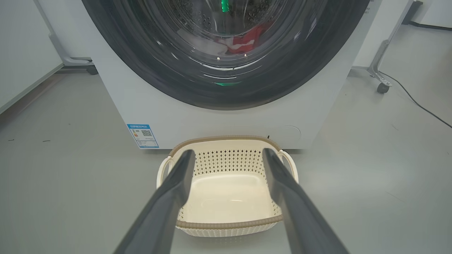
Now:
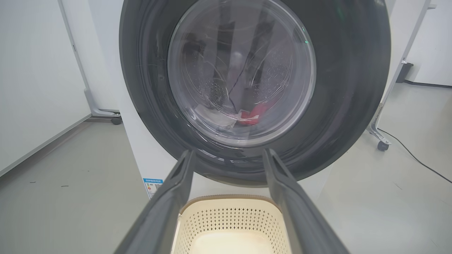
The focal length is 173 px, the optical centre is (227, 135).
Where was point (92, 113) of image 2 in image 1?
[64, 62]
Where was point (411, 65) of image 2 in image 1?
[420, 4]
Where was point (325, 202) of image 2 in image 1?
[321, 143]
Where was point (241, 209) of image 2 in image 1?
[236, 151]
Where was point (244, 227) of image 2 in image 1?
[239, 169]
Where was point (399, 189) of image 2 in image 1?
[396, 130]
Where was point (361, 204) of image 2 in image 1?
[357, 144]
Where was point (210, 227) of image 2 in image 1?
[204, 170]
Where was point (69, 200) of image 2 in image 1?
[52, 154]
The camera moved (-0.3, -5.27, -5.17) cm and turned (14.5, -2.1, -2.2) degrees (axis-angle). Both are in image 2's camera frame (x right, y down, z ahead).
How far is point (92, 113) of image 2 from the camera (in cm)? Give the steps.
Match in image 1: (64, 62)
Lens distortion: too large to triangulate
Depth: about 110.4 cm
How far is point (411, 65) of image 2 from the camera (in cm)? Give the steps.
Match in image 1: (420, 4)
Lens distortion: too large to triangulate
Depth: about 224.5 cm
